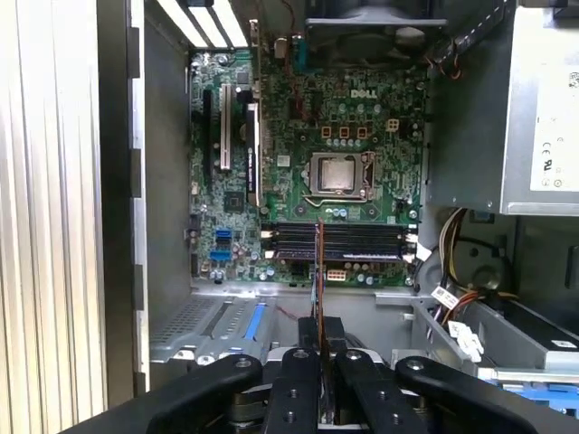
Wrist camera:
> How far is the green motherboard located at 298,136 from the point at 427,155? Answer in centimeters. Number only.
13.7
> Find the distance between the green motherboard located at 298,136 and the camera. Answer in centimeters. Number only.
37.5
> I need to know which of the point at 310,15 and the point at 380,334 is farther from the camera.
point at 380,334
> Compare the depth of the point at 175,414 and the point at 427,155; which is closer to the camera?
point at 175,414
